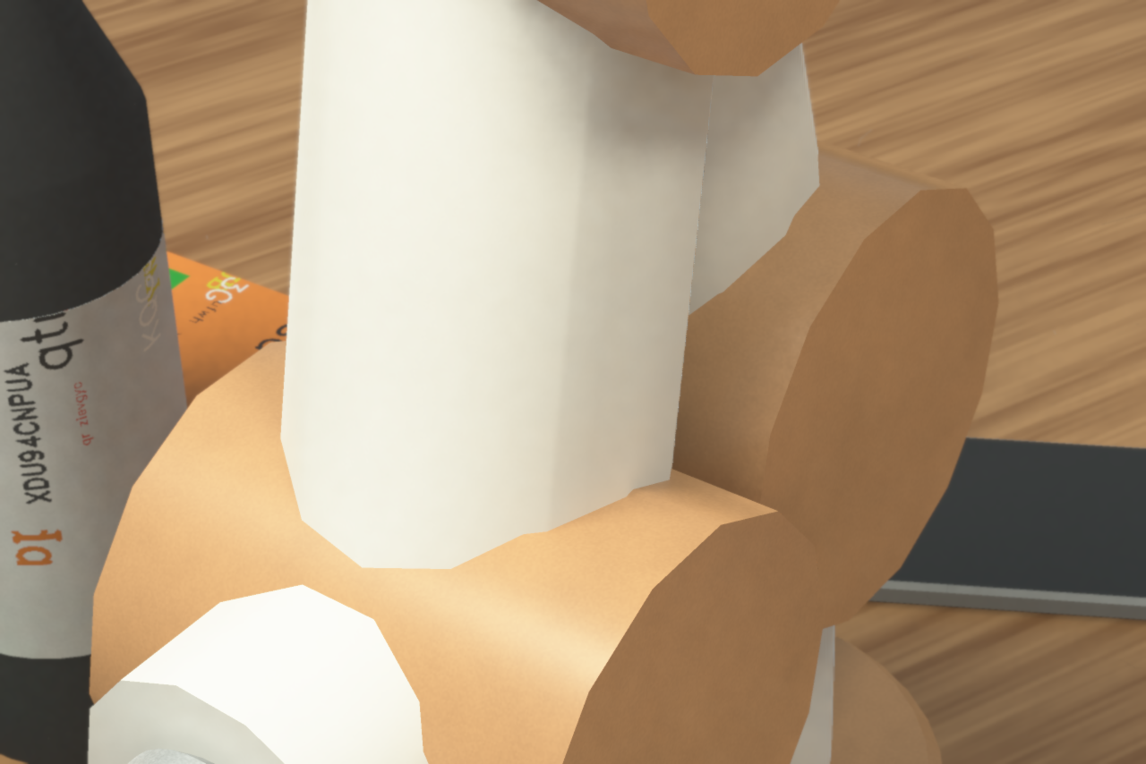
Which lies at the greater depth: the point at x=1126, y=458 or the point at x=422, y=437?

The point at x=1126, y=458.

Let me know whether the point at x=102, y=24 is farther from the camera than 90cm.

Yes.

How do the point at x=207, y=258 and the point at x=453, y=37 compare, which is closer to the camera?

The point at x=453, y=37.

Camera-to-point at x=97, y=131 range? Answer in cm.

71.4cm.

What distance is the point at x=239, y=679 from the camera at? Answer in cm.

55.7cm.

